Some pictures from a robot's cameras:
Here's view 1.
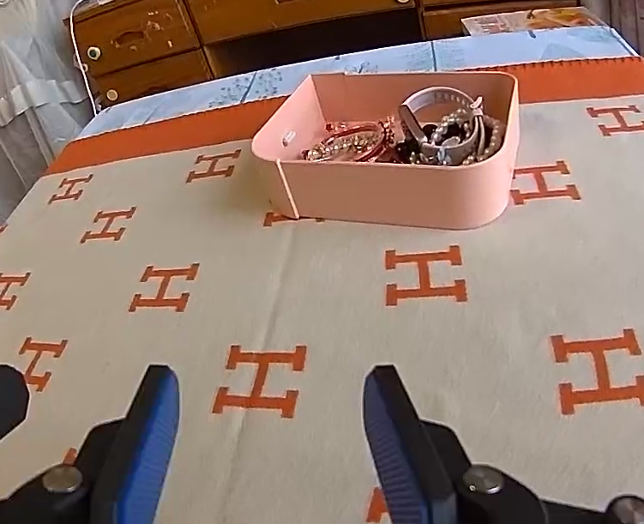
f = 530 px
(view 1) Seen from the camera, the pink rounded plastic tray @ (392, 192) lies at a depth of 31.9 centimetres.
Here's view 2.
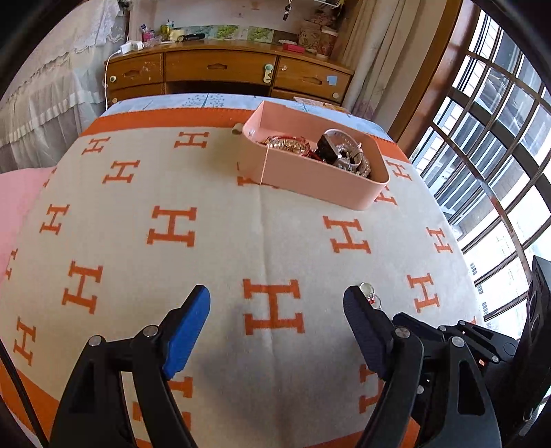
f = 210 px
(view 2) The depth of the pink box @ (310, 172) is 20.8 centimetres.
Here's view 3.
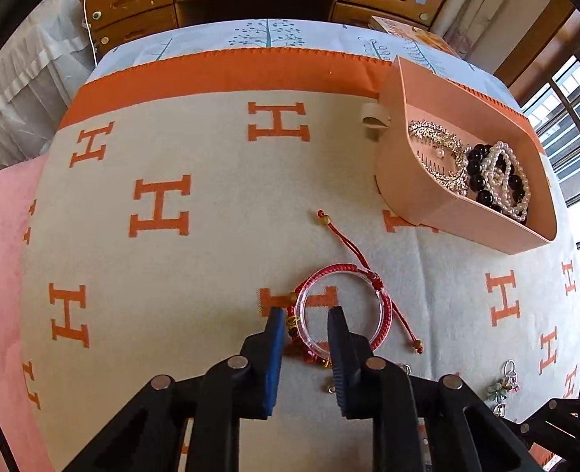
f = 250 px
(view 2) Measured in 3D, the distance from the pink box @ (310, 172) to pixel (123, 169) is 22.6 centimetres.
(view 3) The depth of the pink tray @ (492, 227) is 13.7 centimetres.
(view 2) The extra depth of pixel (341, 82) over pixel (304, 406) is 62.5 centimetres.
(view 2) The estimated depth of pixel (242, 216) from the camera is 20.1 centimetres.
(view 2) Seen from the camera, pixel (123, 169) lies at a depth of 20.8 centimetres.
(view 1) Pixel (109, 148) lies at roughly 54.9 centimetres from the camera.
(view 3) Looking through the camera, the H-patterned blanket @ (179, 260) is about 14.6 centimetres away.
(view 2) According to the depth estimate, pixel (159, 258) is 16.0 centimetres from the camera.
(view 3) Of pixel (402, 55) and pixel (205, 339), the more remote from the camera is pixel (402, 55).
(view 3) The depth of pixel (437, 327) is 14.3 centimetres.
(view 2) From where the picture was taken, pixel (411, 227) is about 24.5 centimetres away.
